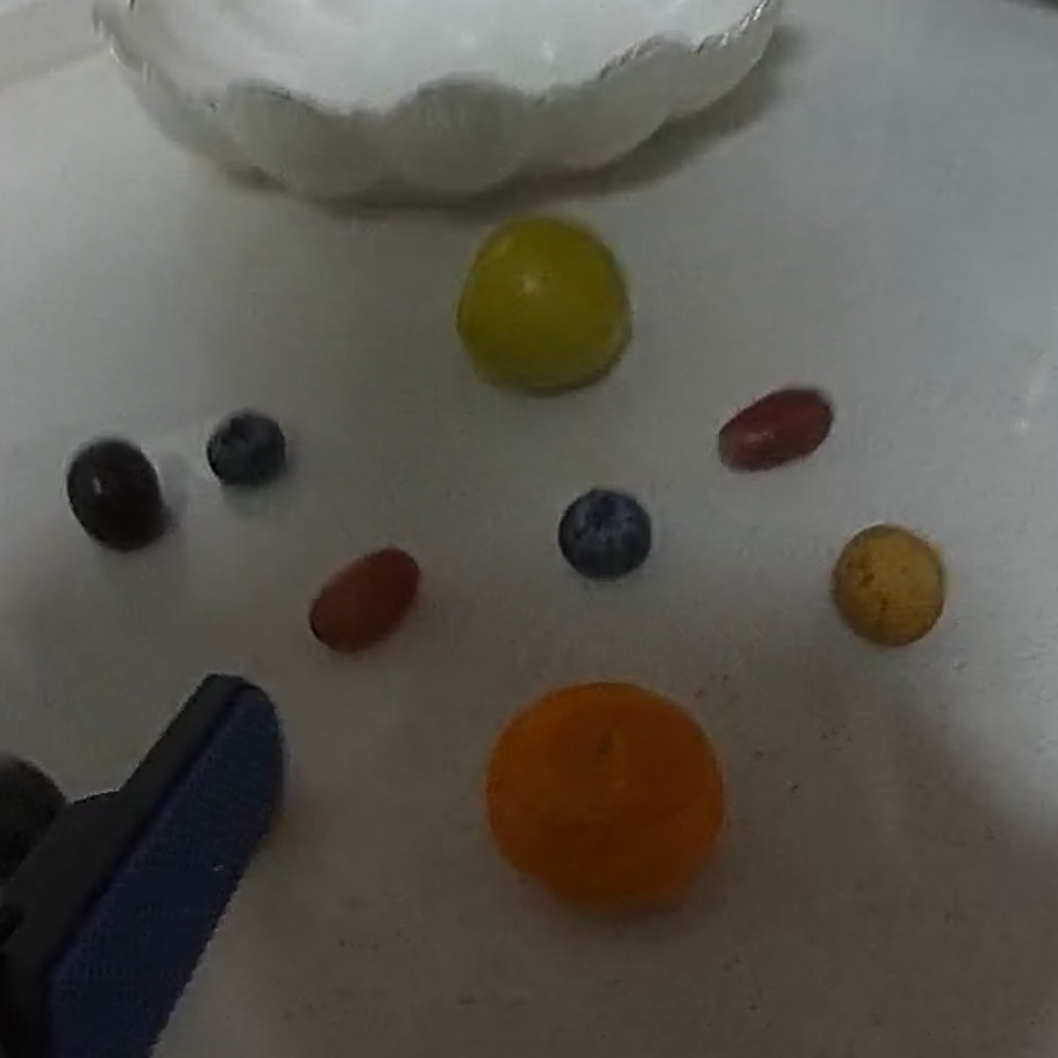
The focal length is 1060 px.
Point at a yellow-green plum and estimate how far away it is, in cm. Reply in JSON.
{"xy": [544, 305], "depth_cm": 27.9}
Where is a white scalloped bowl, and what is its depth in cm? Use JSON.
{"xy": [449, 40], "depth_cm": 46.3}
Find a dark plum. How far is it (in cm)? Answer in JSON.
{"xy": [114, 491], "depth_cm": 24.6}
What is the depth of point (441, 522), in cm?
26.7
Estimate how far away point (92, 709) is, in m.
0.219
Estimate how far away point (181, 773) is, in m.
0.086
